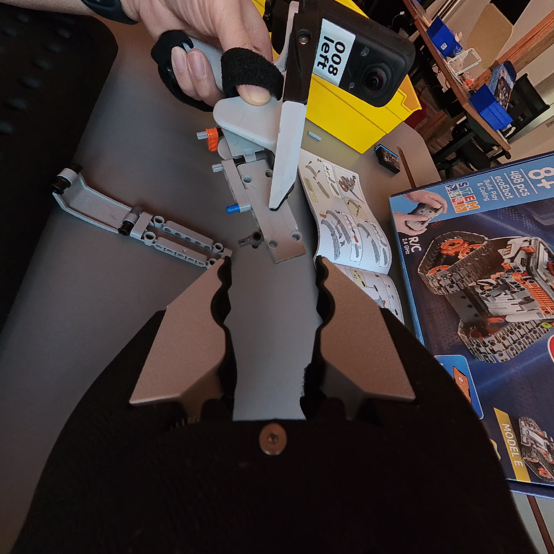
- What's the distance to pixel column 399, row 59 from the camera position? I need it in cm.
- 18.1 centimeters
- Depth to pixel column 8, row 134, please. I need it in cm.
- 13.6 centimeters
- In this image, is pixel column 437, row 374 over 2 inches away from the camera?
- Yes
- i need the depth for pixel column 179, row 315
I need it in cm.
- 8.9 centimeters
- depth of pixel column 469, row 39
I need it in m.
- 1.759 meters
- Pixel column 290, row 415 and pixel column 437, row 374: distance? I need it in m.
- 0.140 meters
